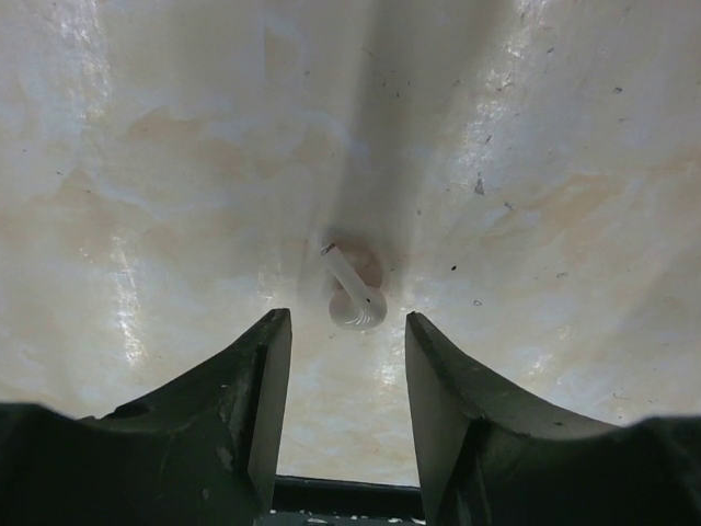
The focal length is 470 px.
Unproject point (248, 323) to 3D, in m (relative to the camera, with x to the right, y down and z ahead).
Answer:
(-0.037, 0.022, 0.169)

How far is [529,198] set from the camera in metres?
0.137

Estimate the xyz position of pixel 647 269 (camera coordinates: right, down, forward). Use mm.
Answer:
(97, 2, 155)

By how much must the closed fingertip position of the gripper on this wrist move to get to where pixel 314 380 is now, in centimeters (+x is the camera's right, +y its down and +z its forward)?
(-1.2, 2.8, 4.1)

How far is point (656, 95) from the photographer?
0.118m

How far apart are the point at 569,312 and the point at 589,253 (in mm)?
27

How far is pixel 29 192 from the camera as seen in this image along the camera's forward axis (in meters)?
0.134

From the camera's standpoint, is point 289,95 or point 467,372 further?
point 289,95

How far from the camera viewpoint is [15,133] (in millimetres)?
122

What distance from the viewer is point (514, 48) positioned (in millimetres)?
111

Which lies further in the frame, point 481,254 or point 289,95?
point 481,254

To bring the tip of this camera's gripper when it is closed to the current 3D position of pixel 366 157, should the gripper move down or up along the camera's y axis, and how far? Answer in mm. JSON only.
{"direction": "up", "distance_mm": 48}

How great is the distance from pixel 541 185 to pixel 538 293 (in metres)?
0.043

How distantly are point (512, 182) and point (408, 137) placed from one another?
1.31 inches

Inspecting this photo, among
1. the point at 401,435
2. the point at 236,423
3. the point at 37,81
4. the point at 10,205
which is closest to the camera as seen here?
the point at 236,423

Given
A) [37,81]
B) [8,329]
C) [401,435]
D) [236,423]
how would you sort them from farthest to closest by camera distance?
[401,435], [8,329], [37,81], [236,423]

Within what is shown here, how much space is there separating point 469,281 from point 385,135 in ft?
0.195

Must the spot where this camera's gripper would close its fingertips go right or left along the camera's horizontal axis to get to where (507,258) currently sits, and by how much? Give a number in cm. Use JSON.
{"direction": "right", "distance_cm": 5.2}

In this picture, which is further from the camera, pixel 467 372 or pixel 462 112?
pixel 462 112

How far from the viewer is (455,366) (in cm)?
9.7

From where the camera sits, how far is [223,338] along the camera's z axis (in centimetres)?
17.4

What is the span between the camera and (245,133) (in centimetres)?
12.4

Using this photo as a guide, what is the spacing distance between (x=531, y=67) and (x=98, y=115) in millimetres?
109

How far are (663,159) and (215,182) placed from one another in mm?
124

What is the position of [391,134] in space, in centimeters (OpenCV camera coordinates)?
(1.1, -3.4, 12.4)

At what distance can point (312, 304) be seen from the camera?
0.535 feet

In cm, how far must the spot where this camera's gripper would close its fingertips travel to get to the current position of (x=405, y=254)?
2.9
